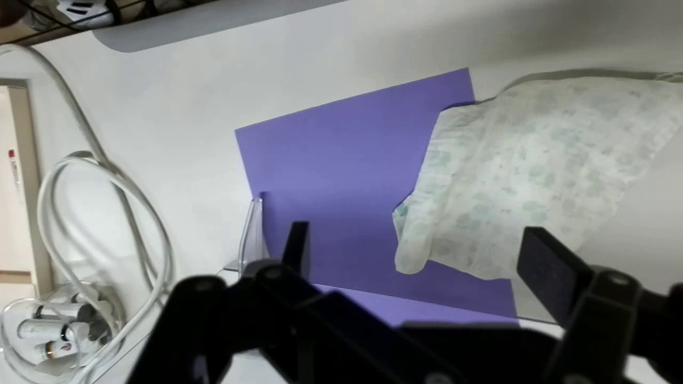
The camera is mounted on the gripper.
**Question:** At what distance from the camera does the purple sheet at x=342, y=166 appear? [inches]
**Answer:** 16.9 inches

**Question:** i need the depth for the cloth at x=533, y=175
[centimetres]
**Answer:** 36.7 centimetres

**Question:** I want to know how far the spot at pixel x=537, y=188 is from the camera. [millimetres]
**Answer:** 370 millimetres

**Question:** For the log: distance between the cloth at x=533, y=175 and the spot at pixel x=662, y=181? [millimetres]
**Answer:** 127 millimetres

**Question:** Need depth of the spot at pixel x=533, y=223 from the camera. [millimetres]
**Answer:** 381 millimetres

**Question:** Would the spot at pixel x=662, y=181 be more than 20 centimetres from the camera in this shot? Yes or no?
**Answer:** yes

